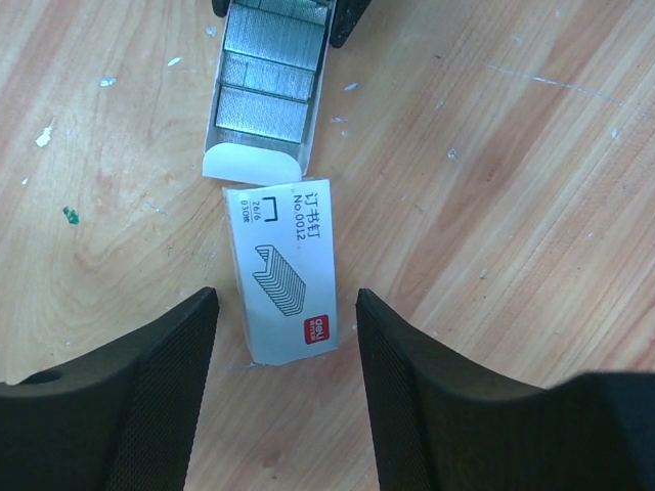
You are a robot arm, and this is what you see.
(1) Along the gripper's pointing direction, how far is the fingertip plane from the small white box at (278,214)? Use mm. No need to be exact.
Solution: 6 mm
(2) lateral offset of the small white box from the gripper fingers? Use mm. No need to be exact.
Solution: left: 1 mm
